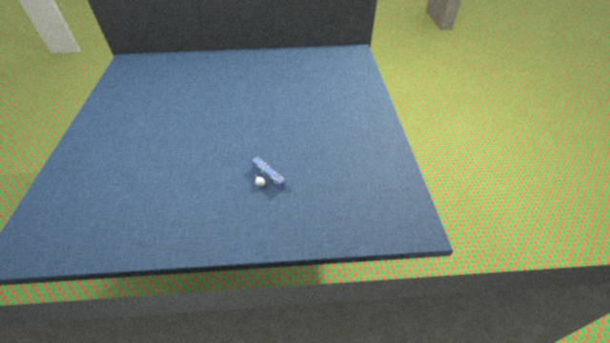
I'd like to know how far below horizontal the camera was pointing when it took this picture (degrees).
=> 48
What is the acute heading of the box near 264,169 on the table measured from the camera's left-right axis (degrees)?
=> 47
